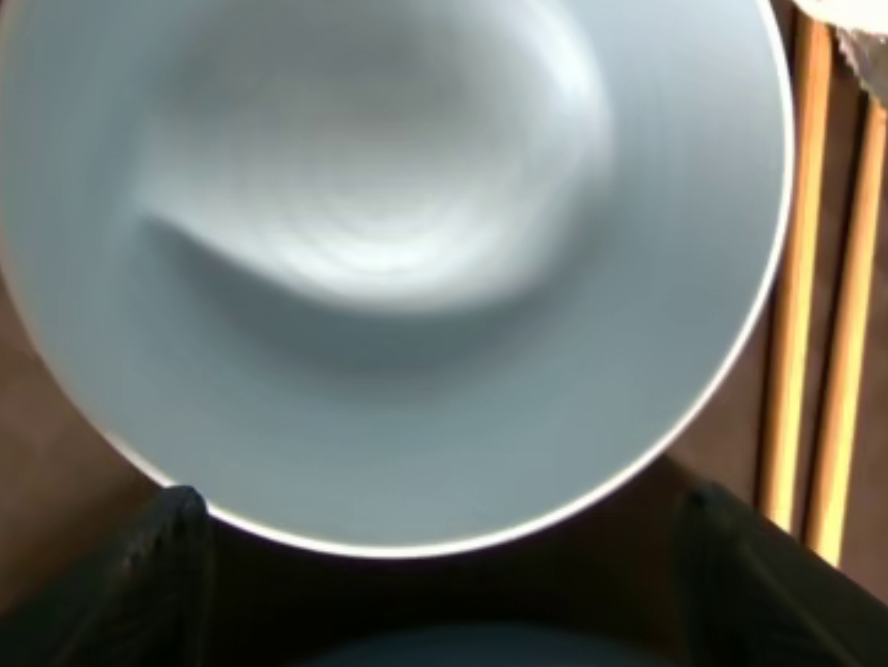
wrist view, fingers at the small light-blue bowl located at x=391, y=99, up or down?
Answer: Up.
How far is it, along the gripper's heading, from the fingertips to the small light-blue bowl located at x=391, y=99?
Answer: 8.7 centimeters.
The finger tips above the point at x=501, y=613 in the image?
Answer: Yes.
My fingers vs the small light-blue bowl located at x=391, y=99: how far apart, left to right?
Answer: 1.0 centimeters to the left.
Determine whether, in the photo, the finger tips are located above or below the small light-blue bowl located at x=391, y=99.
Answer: Below.
